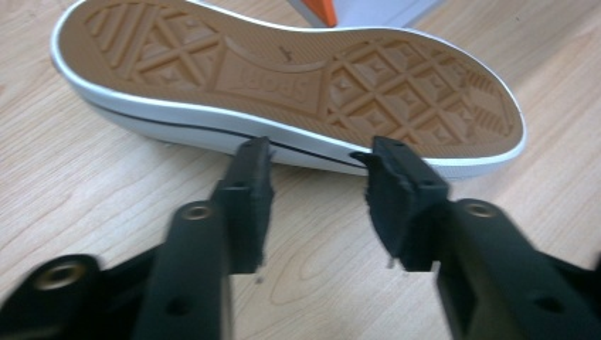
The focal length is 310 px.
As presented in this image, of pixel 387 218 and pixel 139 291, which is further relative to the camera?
pixel 387 218

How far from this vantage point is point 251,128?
0.12 metres

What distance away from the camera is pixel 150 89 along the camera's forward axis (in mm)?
130

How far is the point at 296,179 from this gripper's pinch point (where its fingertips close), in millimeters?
93

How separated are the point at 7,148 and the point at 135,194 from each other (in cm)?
8.9

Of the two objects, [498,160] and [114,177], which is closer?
[498,160]

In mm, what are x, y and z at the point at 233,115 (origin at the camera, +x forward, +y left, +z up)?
(118, 26, 21)

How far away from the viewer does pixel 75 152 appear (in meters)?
0.20

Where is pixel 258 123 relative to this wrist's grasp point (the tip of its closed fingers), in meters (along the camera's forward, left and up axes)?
(0.012, 0.021, 0.013)

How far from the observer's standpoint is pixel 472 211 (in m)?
0.07

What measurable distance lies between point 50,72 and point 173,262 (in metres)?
0.23

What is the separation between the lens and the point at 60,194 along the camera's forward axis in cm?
19.0

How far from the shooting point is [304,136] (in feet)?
0.40

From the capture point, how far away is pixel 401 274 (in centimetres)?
18.8

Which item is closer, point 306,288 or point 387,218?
point 387,218

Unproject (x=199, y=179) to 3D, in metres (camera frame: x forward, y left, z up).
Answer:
(0.197, 0.065, -0.006)

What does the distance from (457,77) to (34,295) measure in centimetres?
18.5

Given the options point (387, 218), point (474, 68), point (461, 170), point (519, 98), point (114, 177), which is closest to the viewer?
point (387, 218)

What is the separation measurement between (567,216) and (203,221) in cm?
24.1

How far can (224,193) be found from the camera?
8.0 cm

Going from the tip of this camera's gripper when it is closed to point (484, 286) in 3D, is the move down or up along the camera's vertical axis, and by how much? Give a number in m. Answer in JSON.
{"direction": "down", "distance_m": 0.027}

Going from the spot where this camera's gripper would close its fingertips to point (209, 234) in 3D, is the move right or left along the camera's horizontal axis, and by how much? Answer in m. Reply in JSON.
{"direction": "left", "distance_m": 0.025}

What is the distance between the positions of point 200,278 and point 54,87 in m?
0.23

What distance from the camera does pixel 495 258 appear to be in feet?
0.20

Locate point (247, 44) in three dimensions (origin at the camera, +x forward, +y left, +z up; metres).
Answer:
(0.150, 0.026, 0.061)

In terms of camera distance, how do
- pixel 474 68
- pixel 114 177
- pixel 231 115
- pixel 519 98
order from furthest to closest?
1. pixel 519 98
2. pixel 114 177
3. pixel 474 68
4. pixel 231 115
